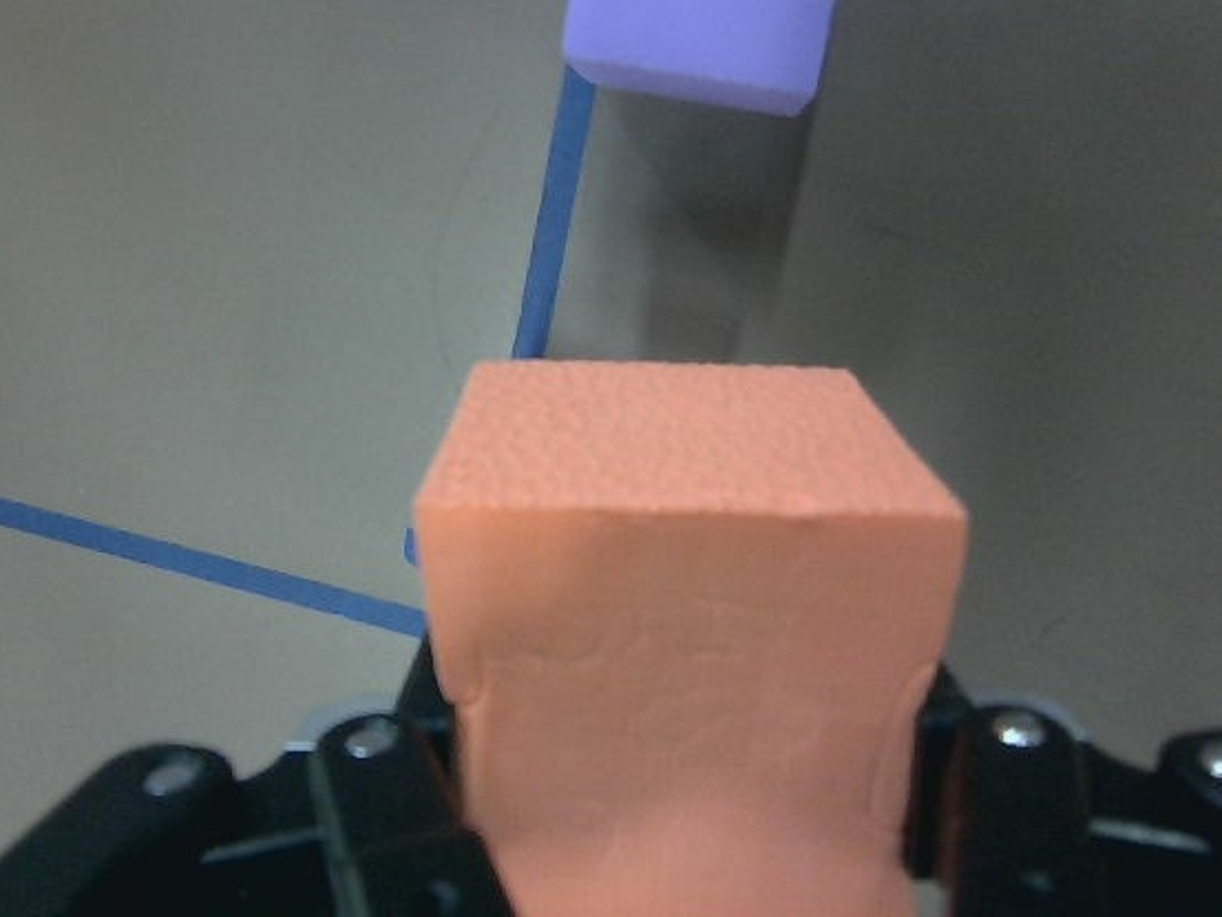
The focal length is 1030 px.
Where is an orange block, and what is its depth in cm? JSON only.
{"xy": [694, 564], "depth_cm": 10.8}
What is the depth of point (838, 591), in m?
0.109
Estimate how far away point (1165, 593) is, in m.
0.301
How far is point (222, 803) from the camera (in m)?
0.099
